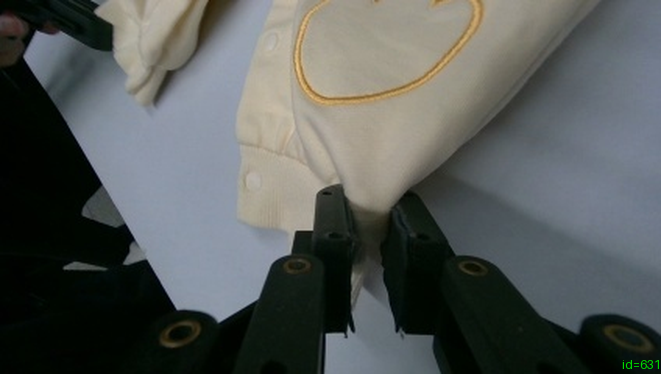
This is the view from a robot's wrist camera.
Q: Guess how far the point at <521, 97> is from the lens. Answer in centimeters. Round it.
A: Around 11 cm.
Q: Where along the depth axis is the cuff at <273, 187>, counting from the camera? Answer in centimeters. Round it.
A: Around 15 cm.
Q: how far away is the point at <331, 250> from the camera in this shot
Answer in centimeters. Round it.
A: Around 7 cm.
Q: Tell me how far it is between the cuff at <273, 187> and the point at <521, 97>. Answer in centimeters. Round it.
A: Around 10 cm.
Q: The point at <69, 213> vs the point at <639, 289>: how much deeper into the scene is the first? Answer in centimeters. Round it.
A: Around 36 cm.
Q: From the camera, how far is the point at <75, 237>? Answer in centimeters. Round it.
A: Around 45 cm.
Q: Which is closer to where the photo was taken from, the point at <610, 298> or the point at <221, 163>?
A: The point at <610, 298>.
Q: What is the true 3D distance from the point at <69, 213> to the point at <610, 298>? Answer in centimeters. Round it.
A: Around 56 cm.
